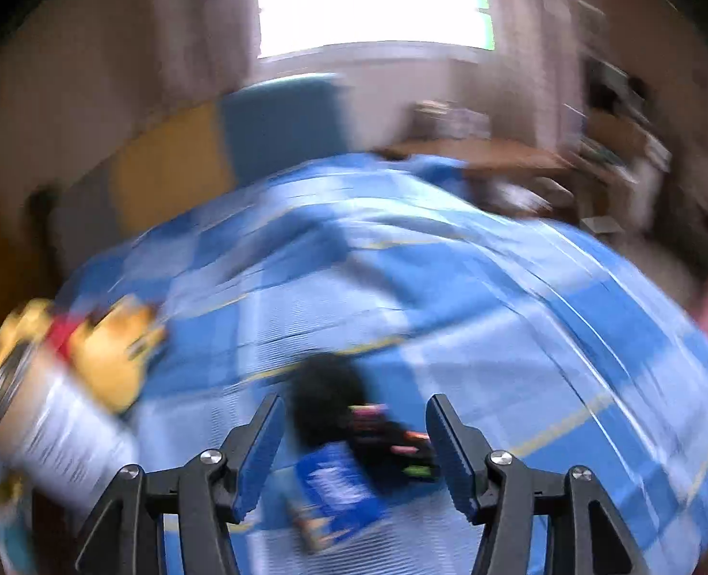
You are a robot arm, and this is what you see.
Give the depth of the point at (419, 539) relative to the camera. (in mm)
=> 144 mm
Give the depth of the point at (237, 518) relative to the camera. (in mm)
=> 54 mm
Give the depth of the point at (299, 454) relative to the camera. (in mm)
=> 215 mm
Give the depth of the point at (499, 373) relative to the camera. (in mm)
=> 245 mm
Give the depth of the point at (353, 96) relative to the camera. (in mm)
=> 1000 mm
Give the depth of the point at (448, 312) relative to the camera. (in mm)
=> 318 mm
